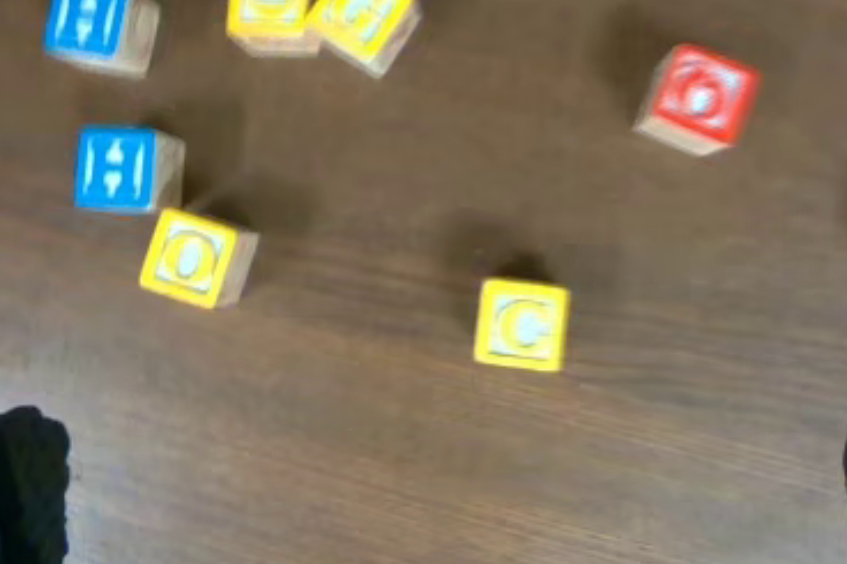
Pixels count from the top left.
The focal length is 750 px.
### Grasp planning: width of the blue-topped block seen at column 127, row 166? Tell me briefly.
Around 0.036 m, I'd say.

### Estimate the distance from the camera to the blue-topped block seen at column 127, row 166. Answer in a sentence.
That's 0.279 m.

